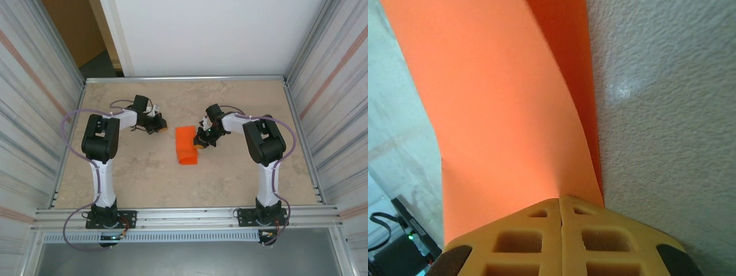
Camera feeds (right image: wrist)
**The orange sheet at (x=498, y=75): how far in front of the fingers, along the direction the hand points, in centimeters? Tell me briefly.**
Around 0.6 cm to go.

**do i go right to grab the orange sheet at (x=498, y=75)?**
no

